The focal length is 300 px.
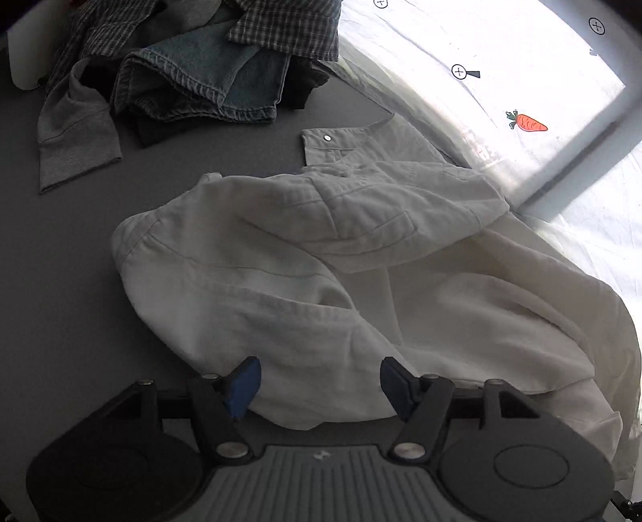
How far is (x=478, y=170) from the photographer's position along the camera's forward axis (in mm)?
446

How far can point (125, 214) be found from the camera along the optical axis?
208 mm

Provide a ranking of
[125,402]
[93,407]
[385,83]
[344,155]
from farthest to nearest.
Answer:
1. [385,83]
2. [344,155]
3. [93,407]
4. [125,402]

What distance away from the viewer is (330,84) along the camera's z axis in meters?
0.433

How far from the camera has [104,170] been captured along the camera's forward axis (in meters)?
0.215

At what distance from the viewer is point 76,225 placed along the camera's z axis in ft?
0.610

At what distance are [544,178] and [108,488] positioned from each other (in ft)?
1.931

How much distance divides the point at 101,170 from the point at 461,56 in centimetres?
53.1

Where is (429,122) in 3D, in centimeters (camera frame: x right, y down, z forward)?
(19.4, -30.7, 44.8)

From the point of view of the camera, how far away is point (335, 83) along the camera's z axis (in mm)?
441

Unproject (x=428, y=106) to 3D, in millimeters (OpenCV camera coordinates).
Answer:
(195, -339, 440)

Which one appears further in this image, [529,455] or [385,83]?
[385,83]

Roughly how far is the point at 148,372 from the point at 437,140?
0.534 meters

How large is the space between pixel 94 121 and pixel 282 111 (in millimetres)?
238

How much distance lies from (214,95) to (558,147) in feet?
1.646

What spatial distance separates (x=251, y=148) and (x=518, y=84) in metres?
0.423

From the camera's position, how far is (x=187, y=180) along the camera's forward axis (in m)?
0.244

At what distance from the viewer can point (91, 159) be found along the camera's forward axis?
0.683ft

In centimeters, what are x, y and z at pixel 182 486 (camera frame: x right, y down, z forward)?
(-2.7, 3.8, 4.6)

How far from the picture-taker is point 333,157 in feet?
1.073

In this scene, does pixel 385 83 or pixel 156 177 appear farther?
pixel 385 83

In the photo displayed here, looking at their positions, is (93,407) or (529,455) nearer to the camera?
(529,455)

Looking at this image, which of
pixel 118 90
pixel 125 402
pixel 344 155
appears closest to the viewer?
pixel 125 402
